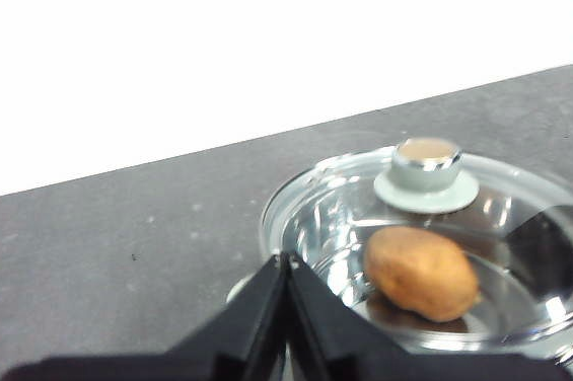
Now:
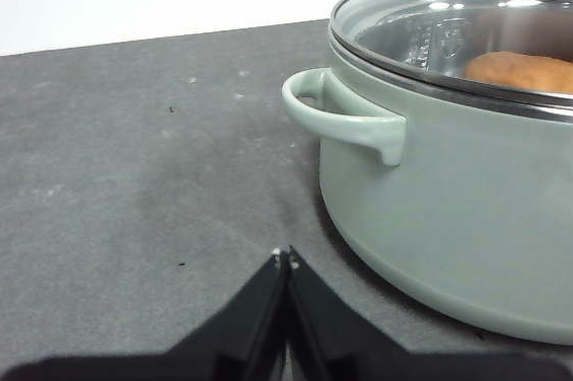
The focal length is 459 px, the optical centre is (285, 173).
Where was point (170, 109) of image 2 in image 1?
[133, 257]
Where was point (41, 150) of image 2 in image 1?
[17, 318]
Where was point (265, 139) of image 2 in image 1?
[219, 284]
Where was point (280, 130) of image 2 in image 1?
[232, 272]
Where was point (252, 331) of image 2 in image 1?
on the gripper
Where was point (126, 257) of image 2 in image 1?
out of view
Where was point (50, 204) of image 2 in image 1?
hidden
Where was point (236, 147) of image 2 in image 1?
[195, 296]
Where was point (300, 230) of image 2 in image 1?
out of view
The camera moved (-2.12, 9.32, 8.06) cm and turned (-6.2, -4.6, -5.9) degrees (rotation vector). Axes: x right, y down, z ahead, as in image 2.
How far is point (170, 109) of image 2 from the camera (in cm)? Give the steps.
Same point in image 1: (133, 257)
Lens distortion: small
Without the rotation = (133, 257) rotated by (6.2, 4.6, 5.9) degrees = (169, 192)
Parallax in y = 192 − 109 = 83 px
Pixels from centre = 192 − 173 = 19 px
Depth = (focal length × move down − pixels from centre × move ahead) / parallax = (459 × 9.32 − 19 × 8.06) / 83 = (4277.88 − 153.14) / 83 = 4124.74 / 83 = 49.7 cm
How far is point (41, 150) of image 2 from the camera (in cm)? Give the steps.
Same point in image 1: (17, 318)
Lens distortion: small
Without the rotation = (17, 318) rotated by (6.2, 4.6, 5.9) degrees = (60, 236)
Parallax in y = 236 − 150 = 86 px
Pixels from centre = 236 − 173 = 63 px
Depth = (focal length × move down − pixels from centre × move ahead) / parallax = (459 × 9.32 − 63 × 8.06) / 86 = (4277.88 − 507.78) / 86 = 3770.1 / 86 = 43.8 cm
